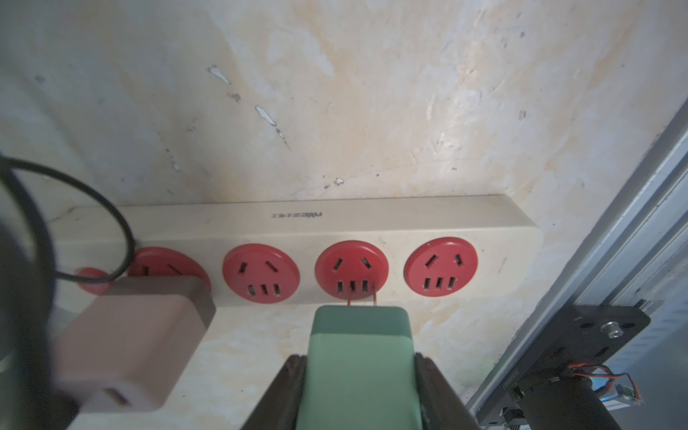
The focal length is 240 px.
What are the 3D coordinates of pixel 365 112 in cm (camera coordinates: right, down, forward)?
(0.7, -4.7, 10.6)

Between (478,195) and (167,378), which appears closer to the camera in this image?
(167,378)

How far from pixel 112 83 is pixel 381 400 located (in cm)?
14.9

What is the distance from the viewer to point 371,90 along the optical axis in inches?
3.99

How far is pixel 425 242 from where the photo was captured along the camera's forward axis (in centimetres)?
10.9

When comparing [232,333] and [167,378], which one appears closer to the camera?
[167,378]

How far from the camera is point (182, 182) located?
11.9 cm

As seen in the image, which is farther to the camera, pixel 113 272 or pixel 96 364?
pixel 113 272

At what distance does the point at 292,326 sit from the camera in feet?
0.61

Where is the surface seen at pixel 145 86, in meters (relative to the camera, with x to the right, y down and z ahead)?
(-0.083, -0.053, 0.097)

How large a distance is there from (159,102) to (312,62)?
6.6 cm

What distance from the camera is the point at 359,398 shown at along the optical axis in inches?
2.99

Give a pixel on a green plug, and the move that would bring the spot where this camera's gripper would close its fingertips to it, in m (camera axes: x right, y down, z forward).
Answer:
[359,335], offset (0.003, -0.013, -0.007)

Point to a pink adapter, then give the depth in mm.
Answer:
(142,327), 87 mm

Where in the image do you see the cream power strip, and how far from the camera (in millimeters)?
[372, 223], 110 millimeters

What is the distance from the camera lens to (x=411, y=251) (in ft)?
0.36

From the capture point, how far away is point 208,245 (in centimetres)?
10.5

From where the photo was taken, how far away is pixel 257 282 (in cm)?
11.3

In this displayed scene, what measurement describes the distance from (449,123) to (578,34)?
54 mm

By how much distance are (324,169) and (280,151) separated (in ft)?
0.07
